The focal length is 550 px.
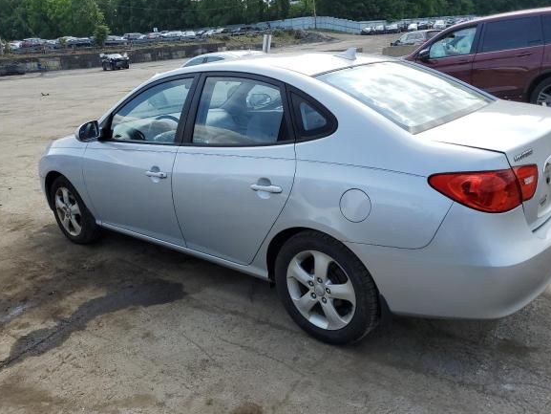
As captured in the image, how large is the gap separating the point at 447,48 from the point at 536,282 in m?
7.66

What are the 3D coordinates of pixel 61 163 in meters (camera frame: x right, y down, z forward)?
(-1.87, -0.38, 4.82)

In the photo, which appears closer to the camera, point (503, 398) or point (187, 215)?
point (503, 398)

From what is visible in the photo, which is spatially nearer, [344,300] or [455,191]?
[455,191]

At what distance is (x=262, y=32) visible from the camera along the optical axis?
7707 centimetres

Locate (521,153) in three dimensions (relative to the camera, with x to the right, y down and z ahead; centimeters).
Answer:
(120, -26, 263)

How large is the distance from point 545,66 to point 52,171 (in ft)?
24.0

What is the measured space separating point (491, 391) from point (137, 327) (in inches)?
87.1

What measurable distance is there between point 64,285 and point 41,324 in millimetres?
616

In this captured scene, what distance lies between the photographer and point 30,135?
39.2ft

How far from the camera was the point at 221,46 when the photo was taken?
181ft

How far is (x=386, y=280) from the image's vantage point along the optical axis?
9.14ft

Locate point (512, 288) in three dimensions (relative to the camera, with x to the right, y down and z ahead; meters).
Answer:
(1.12, 0.39, 2.57)

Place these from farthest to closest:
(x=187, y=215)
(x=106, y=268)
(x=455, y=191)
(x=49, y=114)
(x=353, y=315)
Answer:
(x=49, y=114)
(x=106, y=268)
(x=187, y=215)
(x=353, y=315)
(x=455, y=191)

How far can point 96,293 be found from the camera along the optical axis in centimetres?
420

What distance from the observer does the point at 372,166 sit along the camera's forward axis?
109 inches

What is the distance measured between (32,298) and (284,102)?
8.22 ft

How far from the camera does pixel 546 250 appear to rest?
8.85ft

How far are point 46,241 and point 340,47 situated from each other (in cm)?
4946

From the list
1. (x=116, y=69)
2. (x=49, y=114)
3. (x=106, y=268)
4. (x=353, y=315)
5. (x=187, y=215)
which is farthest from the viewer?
(x=116, y=69)

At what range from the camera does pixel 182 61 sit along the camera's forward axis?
44.3m

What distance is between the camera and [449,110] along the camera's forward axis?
10.7 ft

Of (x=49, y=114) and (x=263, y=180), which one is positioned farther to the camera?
(x=49, y=114)
